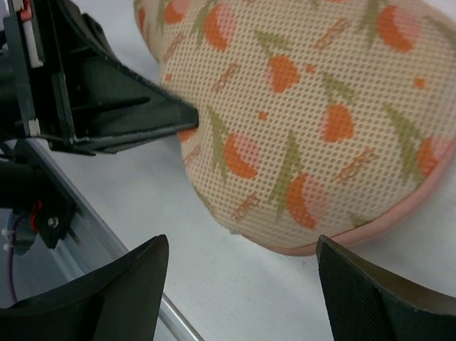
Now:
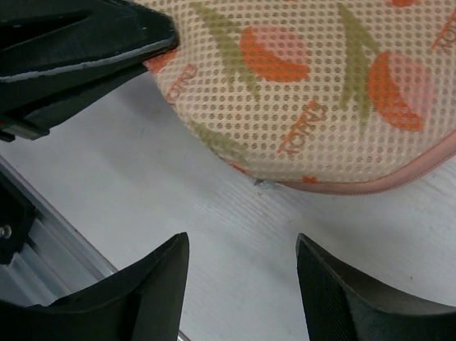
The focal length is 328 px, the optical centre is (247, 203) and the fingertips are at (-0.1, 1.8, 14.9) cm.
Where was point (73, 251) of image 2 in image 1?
[100, 238]
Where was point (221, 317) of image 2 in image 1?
[199, 288]
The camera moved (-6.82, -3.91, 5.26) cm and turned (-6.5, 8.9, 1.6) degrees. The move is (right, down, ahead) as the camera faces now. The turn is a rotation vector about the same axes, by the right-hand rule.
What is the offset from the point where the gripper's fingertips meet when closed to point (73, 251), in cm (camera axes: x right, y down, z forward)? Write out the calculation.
Match in image 1: (100, 238)
Lens distortion: small
Without the rotation = (100, 238) rotated by (6.5, -8.9, -1.6) degrees = (36, 207)
Parallax in y = 207 - 251 = -44 px
Pixels from centre = 207 - 203 = 4 px
Depth = (focal length × move down - pixels from centre × move ahead) / parallax = (328 × (-3.91) - 4 × 5.26) / (-44) = (-1282.48 - 21.04) / (-44) = -1303.52 / (-44) = 29.6 cm
Right of the camera ≈ -16.0 cm
Down from the camera ≈ 4.3 cm
Offset = (right, down, depth) - fingertips = (-16.0, 4.3, 29.6) - (-0.1, 1.8, 14.9) = (-15.9, 2.5, 14.7) cm
Between the fingers? no
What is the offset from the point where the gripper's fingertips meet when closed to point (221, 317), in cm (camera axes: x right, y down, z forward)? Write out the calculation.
Match in image 1: (199, 288)
Lens distortion: small
Without the rotation = (199, 288) rotated by (6.5, -8.9, -1.6) degrees = (149, 253)
Parallax in x = 149 - 221 = -72 px
Pixels from centre = 149 - 247 = -98 px
Depth = (focal length × move right - pixels from centre × move ahead) / parallax = (328 × (-6.82) - (-98) × 5.26) / (-72) = (-2236.96 - (-515.48)) / (-72) = -1721.48 / (-72) = 23.9 cm
Right of the camera = (x - centre x) × depth / focal length = (221 - 247) × 23.9 / 328 = -1.9 cm
Down from the camera = (y - centre y) × depth / focal length = (317 - 203) × 23.9 / 328 = 8.3 cm
Offset = (right, down, depth) - fingertips = (-1.9, 8.3, 23.9) - (-0.1, 1.8, 14.9) = (-1.8, 6.5, 9.0) cm
Between the fingers? no
